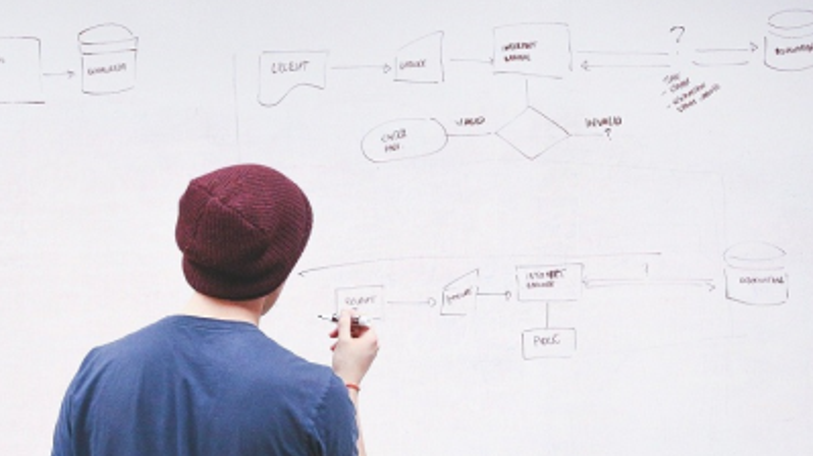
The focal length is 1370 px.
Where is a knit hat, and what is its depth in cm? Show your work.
Location: (241, 231)
Edge pixels: (192, 286), (290, 180)
Apparent span = sqrt((290 - 192)^2 + (286 - 180)^2) = 144 px
Real span ≈ 25.0 cm
Depth = focal length * real span / apparent span = 1370 * 25.0 / 144 = 237.8 cm
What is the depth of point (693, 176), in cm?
347.6
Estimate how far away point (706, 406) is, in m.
3.492
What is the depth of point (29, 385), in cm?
350.0
